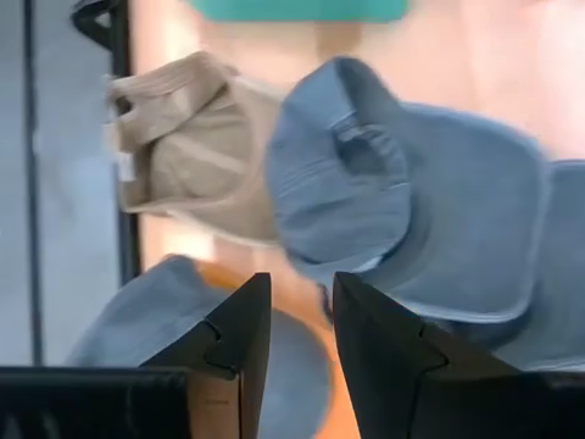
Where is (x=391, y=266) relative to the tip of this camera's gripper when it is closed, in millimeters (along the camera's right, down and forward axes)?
(70, 15, 190)

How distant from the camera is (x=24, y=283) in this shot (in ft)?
5.48

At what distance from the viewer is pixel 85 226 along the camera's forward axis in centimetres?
159.8

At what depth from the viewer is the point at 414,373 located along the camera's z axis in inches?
2.56

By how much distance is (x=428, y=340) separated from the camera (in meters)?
0.07

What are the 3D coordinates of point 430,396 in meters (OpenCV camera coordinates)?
(0.021, 0.027, 0.061)

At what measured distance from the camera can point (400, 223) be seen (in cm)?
29.2

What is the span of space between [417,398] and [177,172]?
414 millimetres

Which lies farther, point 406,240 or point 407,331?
point 406,240

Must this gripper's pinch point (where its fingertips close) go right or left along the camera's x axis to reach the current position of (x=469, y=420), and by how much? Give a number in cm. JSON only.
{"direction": "right", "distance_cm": 2.0}

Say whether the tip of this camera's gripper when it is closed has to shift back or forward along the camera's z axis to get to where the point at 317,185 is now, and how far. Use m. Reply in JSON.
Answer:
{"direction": "forward", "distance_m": 0.203}

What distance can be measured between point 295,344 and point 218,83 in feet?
0.93

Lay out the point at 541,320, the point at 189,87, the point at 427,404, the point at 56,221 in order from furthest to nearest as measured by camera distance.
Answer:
the point at 56,221 > the point at 189,87 > the point at 541,320 > the point at 427,404

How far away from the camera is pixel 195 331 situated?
0.07 m

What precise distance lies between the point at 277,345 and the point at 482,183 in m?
0.21

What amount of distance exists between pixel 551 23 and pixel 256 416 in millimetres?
415

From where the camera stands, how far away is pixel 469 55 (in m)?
0.37

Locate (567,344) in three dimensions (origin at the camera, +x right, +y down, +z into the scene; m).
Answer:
(0.189, 0.086, 0.281)

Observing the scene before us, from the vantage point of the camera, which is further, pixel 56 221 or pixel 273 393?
pixel 56 221

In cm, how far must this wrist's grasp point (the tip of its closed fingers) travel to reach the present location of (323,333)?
29.1

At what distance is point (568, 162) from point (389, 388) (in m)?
0.31

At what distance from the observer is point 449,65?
377 mm

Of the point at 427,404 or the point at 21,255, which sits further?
the point at 21,255

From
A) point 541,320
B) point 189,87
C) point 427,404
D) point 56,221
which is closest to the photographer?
point 427,404

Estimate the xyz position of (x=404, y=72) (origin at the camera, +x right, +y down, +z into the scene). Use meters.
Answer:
(0.107, -0.142, 0.390)

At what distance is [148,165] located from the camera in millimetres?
447

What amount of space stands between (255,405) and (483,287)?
0.897 feet
